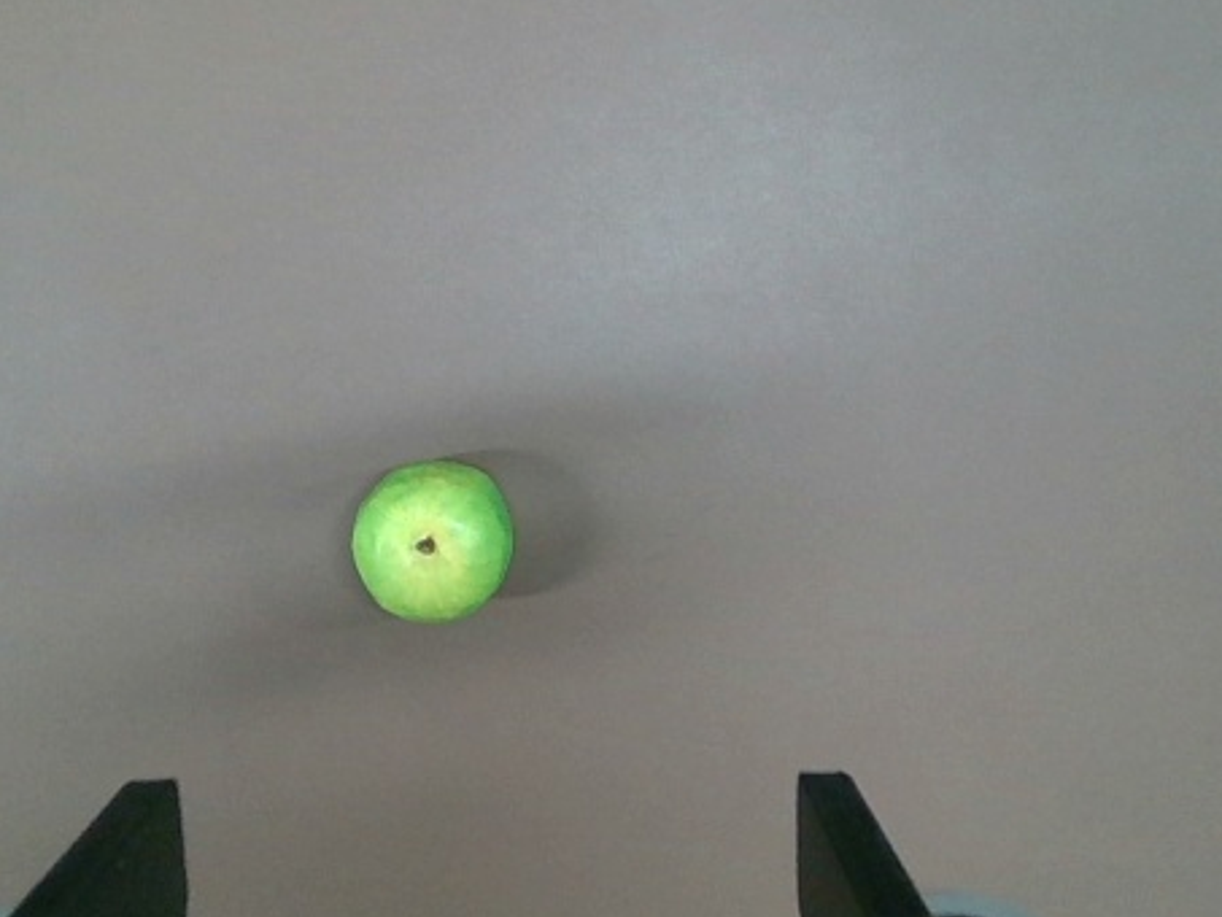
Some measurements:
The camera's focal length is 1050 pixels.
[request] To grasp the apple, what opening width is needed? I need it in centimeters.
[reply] About 7.7 cm.
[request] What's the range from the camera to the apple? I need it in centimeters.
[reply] About 48.7 cm.
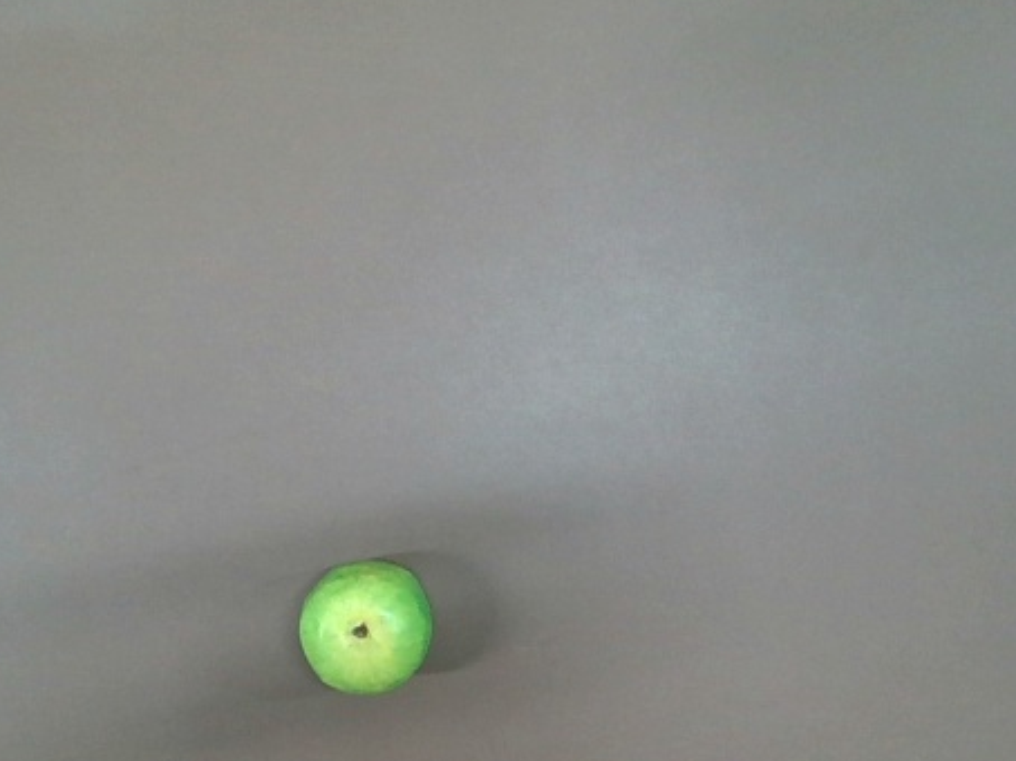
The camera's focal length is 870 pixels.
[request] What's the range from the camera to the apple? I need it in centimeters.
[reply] About 48.9 cm.
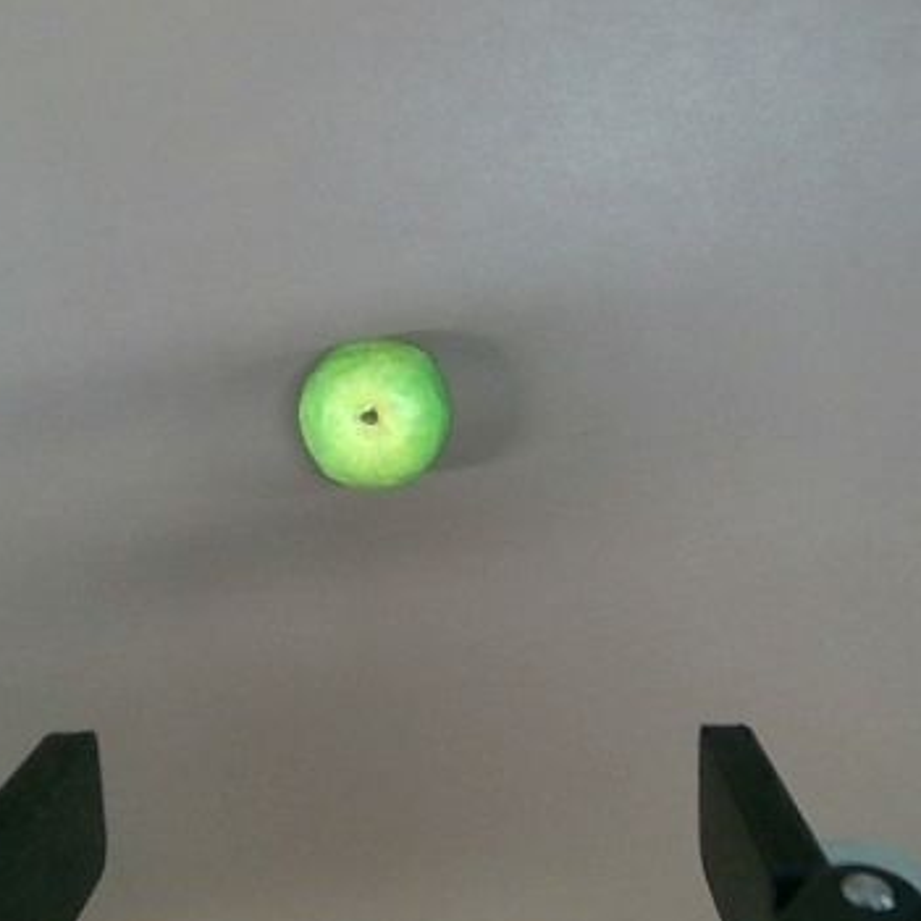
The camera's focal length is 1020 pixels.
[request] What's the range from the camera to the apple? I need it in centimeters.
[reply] About 50.3 cm.
